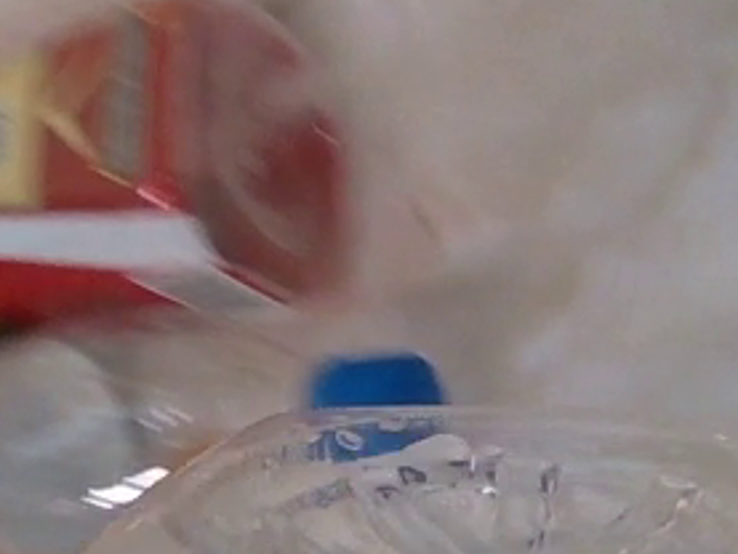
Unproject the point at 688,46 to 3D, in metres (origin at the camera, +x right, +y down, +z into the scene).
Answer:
(0.073, -0.053, 0.235)

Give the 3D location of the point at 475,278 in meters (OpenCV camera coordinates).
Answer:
(0.025, 0.000, 0.242)

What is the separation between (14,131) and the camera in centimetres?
23.1

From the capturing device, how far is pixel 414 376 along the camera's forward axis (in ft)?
0.683

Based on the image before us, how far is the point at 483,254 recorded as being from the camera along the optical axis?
0.243 meters

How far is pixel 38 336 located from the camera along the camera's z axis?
233mm

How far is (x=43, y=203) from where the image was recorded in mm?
222

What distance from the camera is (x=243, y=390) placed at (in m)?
0.243

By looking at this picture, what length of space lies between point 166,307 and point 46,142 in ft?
0.137

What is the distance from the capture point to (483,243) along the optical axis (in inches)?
9.59

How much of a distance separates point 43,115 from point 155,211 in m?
0.038

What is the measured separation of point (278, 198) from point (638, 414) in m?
0.092

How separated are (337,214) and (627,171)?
0.236ft

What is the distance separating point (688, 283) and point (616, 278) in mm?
16

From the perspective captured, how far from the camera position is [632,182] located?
0.231 metres

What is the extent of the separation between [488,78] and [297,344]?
80 mm

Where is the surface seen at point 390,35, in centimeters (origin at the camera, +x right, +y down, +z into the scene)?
(0.6, -6.3, 27.7)

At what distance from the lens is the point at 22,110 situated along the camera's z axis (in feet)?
0.763
